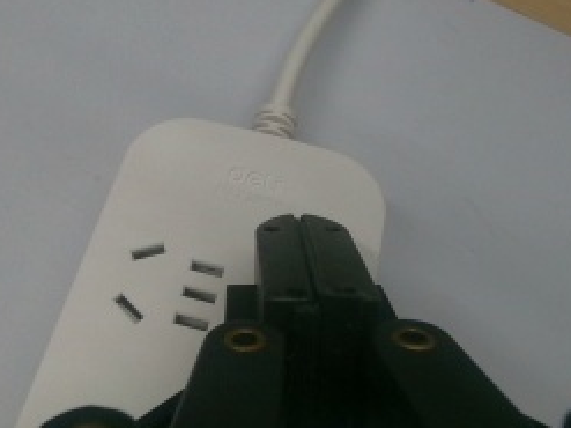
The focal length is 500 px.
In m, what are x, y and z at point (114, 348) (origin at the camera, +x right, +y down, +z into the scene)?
(-0.036, 0.028, 0.102)

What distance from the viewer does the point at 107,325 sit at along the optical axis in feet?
0.34

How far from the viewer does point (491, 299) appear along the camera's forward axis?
0.504ft

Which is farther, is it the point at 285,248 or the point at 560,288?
the point at 560,288

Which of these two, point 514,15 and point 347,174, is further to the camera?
point 514,15

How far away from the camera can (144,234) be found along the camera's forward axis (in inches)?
4.47

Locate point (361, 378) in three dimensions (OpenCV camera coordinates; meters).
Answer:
(0.011, 0.025, 0.076)

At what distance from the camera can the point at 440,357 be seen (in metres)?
0.07

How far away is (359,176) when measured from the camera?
12.8cm

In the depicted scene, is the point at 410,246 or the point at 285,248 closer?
the point at 285,248

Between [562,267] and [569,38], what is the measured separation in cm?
9.6

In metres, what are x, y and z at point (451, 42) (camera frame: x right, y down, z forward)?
(0.061, -0.064, 0.194)

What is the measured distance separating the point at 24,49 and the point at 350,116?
0.11 metres

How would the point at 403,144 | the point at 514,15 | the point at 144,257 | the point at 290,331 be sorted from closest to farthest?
the point at 290,331 → the point at 144,257 → the point at 403,144 → the point at 514,15

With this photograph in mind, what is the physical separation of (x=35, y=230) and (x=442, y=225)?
12.4cm

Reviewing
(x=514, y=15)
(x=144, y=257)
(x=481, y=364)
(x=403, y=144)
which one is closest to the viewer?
(x=144, y=257)

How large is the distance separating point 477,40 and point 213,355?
174 millimetres

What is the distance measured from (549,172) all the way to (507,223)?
0.03 metres

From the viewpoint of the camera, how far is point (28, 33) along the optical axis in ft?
0.56

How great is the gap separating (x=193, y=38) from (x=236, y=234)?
0.10 meters

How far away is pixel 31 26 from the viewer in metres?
0.17

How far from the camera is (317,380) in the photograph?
7.7cm

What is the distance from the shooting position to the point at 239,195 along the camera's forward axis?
121 millimetres
